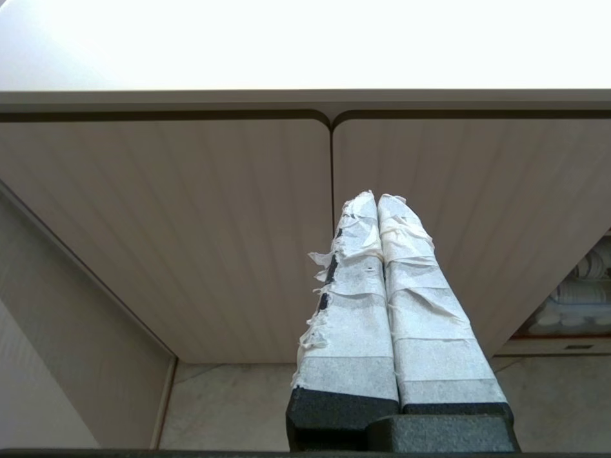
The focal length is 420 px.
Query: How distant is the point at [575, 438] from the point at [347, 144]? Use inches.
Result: 40.9
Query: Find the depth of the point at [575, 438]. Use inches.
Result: 39.1
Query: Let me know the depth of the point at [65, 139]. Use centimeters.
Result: 48.1
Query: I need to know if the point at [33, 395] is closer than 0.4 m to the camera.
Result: No
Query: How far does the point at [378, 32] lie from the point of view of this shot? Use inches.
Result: 18.3
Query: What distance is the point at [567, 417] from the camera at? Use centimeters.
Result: 102.1
